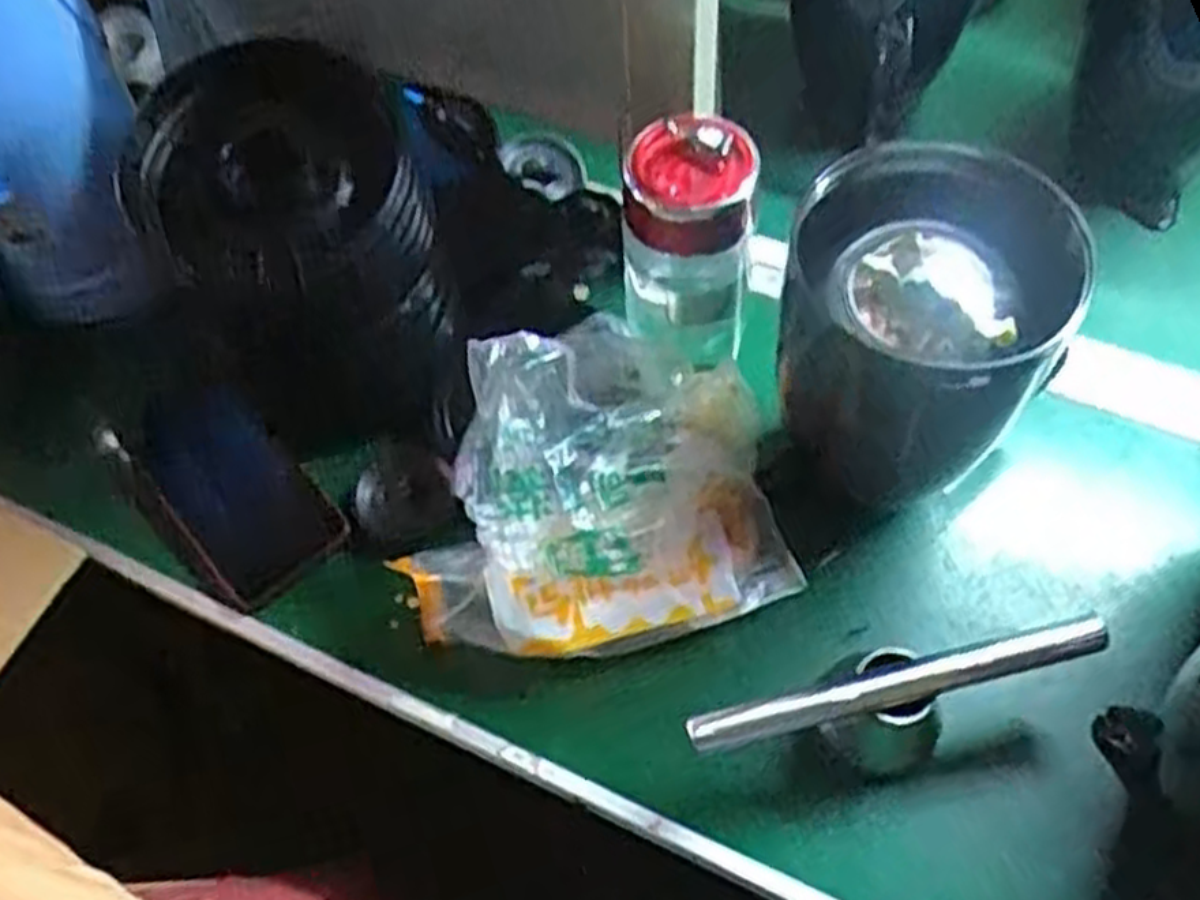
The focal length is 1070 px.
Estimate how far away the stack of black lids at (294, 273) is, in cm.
61.7
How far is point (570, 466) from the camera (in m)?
0.501
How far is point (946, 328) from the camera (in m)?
0.486
